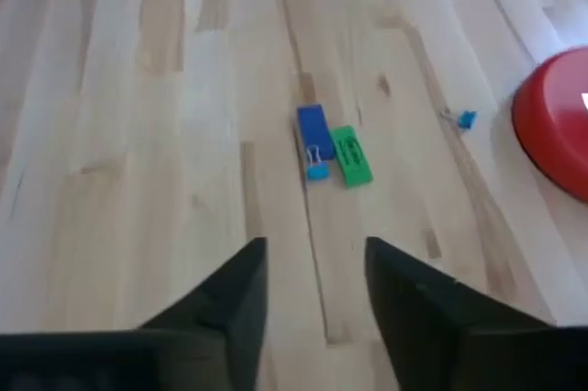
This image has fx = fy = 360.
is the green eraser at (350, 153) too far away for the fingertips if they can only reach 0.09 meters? yes
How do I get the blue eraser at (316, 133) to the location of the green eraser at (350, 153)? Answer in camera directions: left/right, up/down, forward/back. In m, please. 0.025 meters to the right, then 0.016 meters down, then 0.007 meters back
